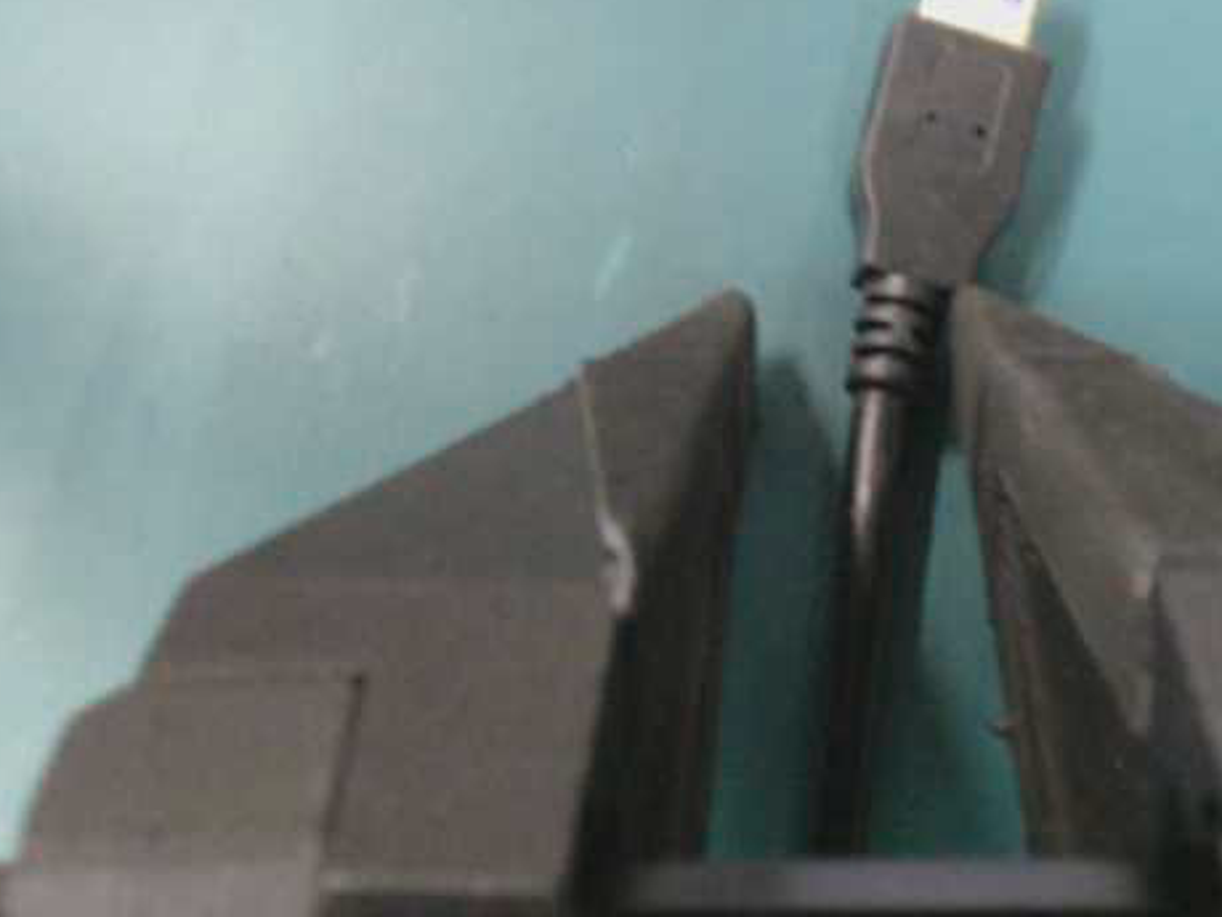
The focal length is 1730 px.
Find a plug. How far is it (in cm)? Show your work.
Location: (955, 134)
Endpoints: (876, 92), (1031, 128)
Size in the image = sqrt((1031 - 876)**2 + (128 - 92)**2) = 159 px
Physical size ~ 1.2 cm
Depth = focal length * physical size / size in the image = 1730 * 1.2 / 159 = 13.1 cm
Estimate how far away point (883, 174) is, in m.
0.13
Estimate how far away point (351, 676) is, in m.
0.06
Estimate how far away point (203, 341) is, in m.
0.14
